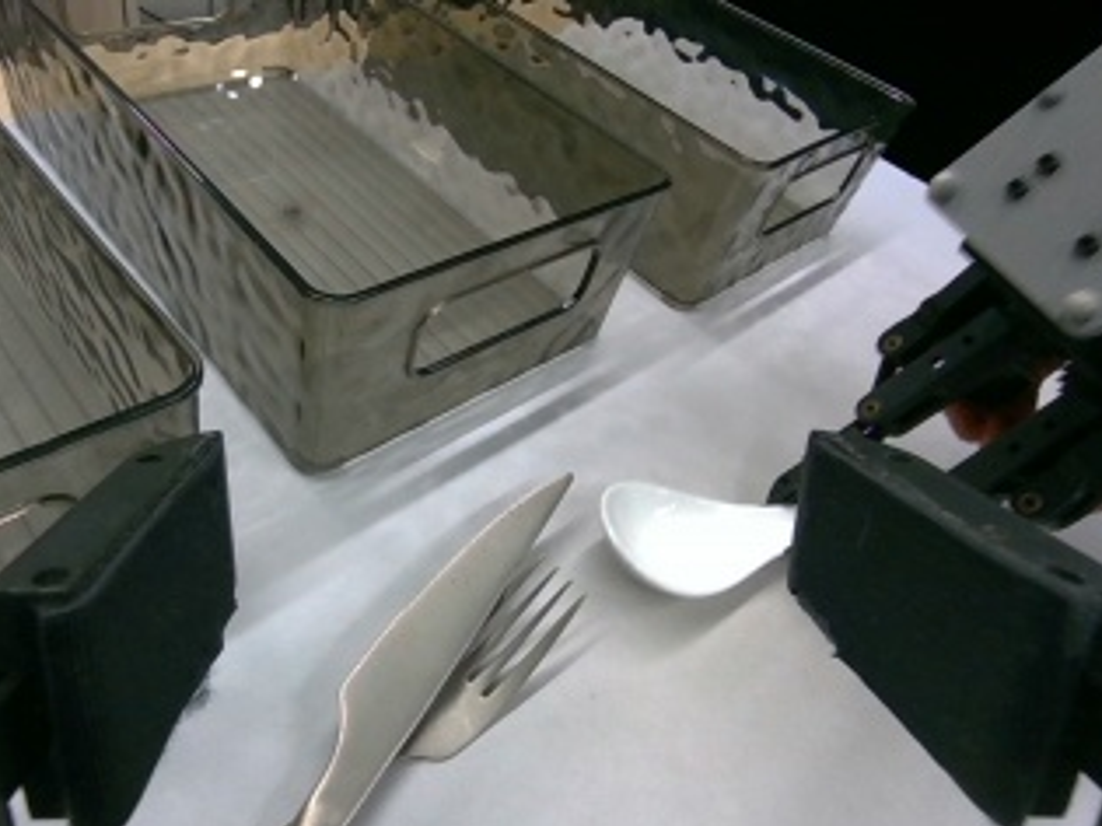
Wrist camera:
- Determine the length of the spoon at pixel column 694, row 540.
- 5.6 cm.
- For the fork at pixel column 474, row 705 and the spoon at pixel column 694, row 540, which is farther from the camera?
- The spoon.
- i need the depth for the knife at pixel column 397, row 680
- 19.3 cm.
